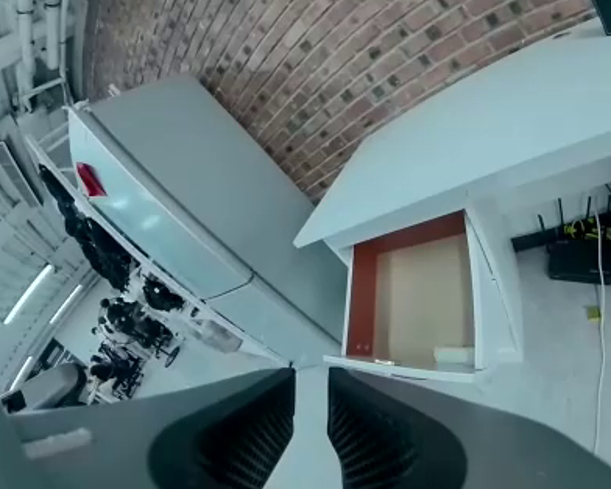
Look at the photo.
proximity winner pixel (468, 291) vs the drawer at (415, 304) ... pixel (468, 291)
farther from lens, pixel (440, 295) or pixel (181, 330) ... pixel (181, 330)
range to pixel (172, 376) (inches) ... 111
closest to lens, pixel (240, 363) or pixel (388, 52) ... pixel (388, 52)
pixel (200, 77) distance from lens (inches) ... 37
